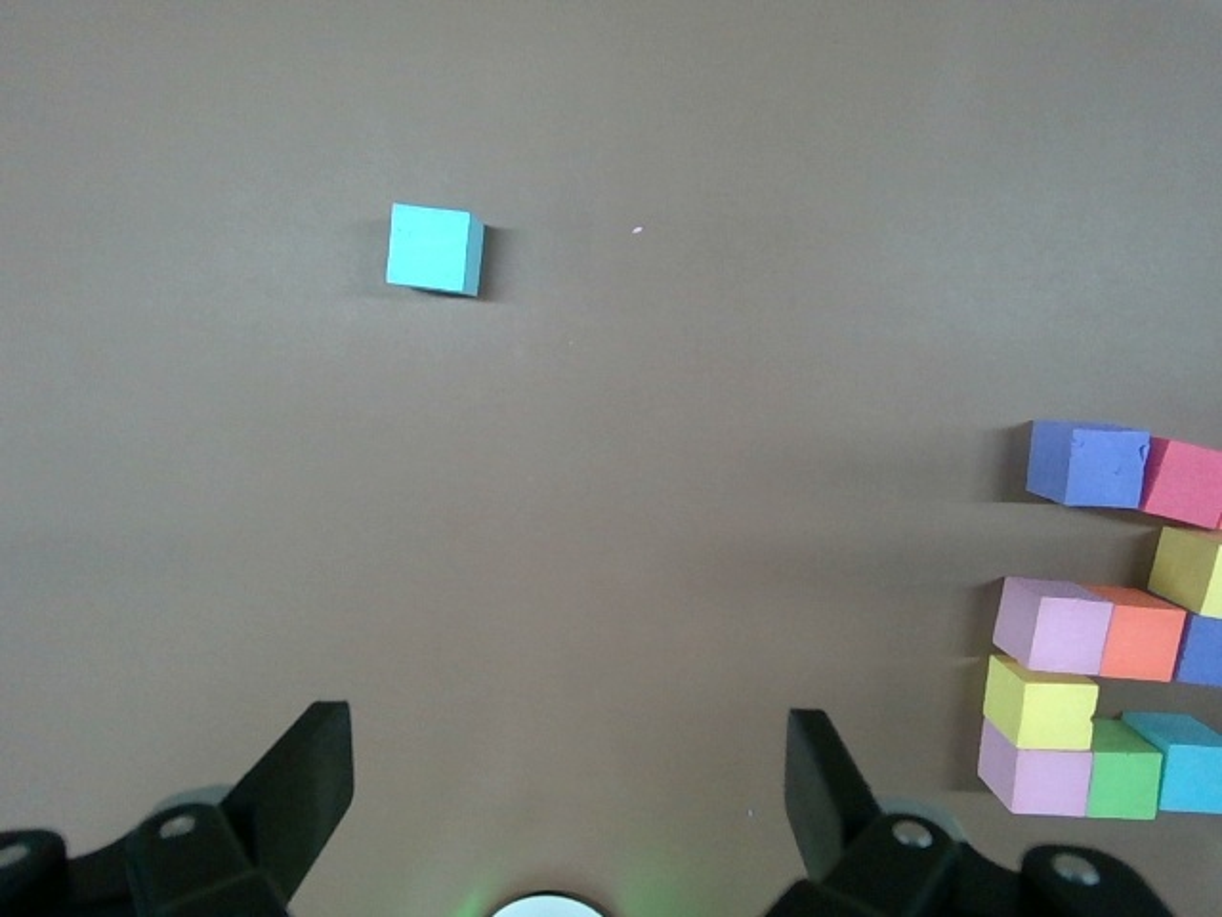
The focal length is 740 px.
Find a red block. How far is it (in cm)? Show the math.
Position in the image: (1180, 491)
Edges: (1179, 519), (1192, 444)
Span in the image = √((1192 - 1179)² + (519 - 444)²) = 76 px
True span ≈ 6.0 cm
Depth = focal length × true span / span in the image = 740 × 6.0 / 76 = 58.4 cm
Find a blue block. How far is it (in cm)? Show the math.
Position in the image: (434, 243)
Edges: (391, 244), (482, 255)
Span in the image = √((482 - 391)² + (255 - 244)²) = 92 px
True span ≈ 6.9 cm
Depth = focal length × true span / span in the image = 740 × 6.9 / 92 = 55.5 cm
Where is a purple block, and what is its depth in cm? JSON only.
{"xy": [1054, 621], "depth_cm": 59.9}
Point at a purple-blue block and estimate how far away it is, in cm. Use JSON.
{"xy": [1190, 673], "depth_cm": 60.2}
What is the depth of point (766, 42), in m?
0.586
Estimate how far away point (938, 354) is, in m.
0.623
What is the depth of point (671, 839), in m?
0.699
